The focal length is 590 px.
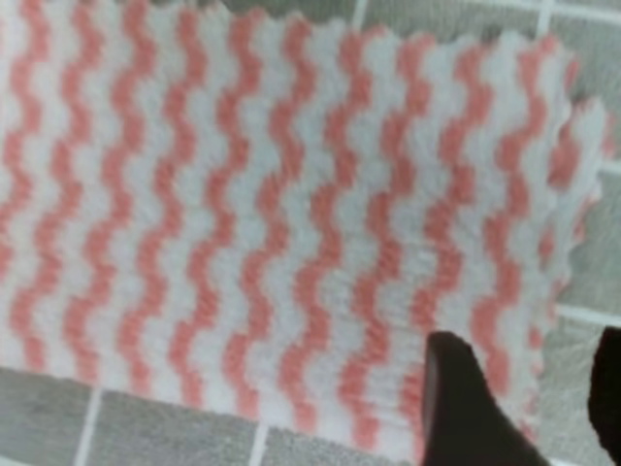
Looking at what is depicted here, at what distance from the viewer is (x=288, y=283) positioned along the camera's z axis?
15.8 centimetres

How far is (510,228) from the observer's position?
0.491 ft

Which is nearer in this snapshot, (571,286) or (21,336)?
(571,286)

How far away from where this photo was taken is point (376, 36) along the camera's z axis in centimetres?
15.8

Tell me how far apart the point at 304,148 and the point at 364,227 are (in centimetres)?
2.7

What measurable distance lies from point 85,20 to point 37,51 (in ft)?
0.056

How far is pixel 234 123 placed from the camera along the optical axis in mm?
161

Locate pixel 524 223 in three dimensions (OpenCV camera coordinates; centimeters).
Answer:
(5.7, -0.7, 15.0)

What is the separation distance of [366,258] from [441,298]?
0.021 meters

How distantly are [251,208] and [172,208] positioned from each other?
22 millimetres

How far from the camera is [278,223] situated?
0.159 metres

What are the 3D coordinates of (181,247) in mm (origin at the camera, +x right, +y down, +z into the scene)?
(-32, -1, 162)

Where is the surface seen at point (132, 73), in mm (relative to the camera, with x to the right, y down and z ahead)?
(-47, -49, 166)

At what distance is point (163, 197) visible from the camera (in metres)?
0.162

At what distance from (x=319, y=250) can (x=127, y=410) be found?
69 millimetres

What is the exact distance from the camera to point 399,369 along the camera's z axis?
15.2 cm

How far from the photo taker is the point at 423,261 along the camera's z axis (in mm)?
150

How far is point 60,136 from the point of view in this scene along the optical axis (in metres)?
0.170

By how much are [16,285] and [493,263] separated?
0.131 m
